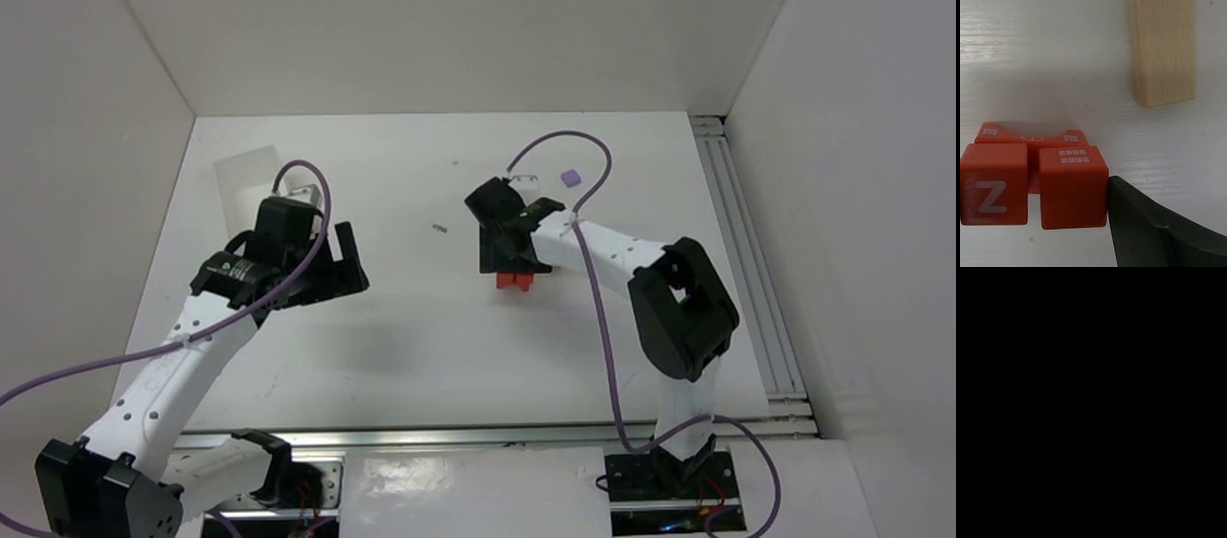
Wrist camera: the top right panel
[request] gripper has to go left to reach the pale tan block @ [1162, 44]? True or false?
[reply] false
[request] By how much should the gripper move forward to bring its tips level with the pale tan block @ [1162, 44]?
[reply] about 6.3 cm
